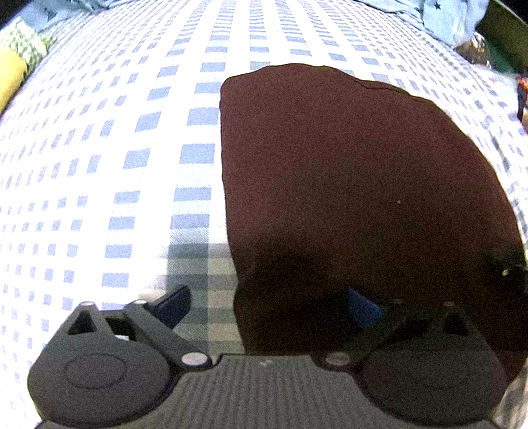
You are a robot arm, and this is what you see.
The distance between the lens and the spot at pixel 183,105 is 233 mm.
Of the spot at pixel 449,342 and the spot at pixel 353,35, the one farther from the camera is the spot at pixel 353,35.
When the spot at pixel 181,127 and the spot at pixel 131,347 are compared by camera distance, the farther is the spot at pixel 181,127.
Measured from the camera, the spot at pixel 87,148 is 207 mm away.
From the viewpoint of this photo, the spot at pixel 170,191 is 196 mm away.
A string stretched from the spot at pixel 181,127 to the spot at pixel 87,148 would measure 115 mm.
